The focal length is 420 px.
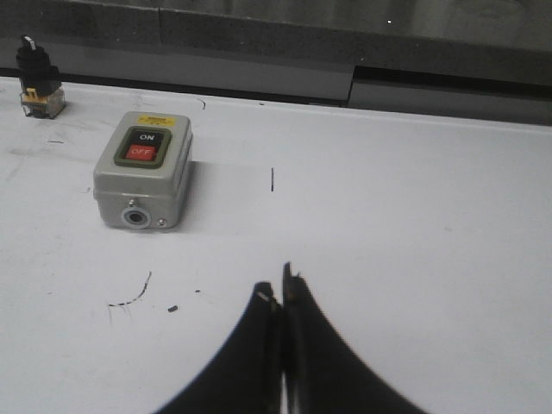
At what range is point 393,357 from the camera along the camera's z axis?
0.26 meters

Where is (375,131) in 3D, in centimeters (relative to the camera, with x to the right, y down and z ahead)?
(11.7, -7.5, 48.8)

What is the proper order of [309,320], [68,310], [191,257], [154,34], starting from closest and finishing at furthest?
[309,320]
[68,310]
[191,257]
[154,34]

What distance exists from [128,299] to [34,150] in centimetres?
20.3

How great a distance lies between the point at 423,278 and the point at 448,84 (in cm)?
30.6

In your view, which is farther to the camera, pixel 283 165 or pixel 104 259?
pixel 283 165

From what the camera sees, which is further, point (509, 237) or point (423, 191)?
point (423, 191)

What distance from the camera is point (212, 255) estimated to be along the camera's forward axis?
0.31 meters

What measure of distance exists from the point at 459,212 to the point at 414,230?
57 millimetres

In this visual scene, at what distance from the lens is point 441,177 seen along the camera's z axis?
1.394 ft

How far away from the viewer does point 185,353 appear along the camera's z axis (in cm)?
24.8

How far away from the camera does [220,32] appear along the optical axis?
1.524 feet

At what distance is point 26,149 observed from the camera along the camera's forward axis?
390 millimetres

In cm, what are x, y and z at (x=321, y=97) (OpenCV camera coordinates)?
(6.0, -12.4, 53.2)

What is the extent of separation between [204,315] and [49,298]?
3.81 inches

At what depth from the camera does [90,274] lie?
28.5 centimetres

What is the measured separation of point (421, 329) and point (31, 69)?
1.331ft

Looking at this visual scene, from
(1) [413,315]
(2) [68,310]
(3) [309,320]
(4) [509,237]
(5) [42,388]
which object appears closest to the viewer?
(3) [309,320]

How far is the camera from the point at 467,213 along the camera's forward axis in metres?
0.38

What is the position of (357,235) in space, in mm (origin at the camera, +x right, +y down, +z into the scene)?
(68, 31, 344)

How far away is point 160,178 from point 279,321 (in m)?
0.22

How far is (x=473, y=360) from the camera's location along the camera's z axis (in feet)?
0.86

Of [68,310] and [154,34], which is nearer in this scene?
[68,310]
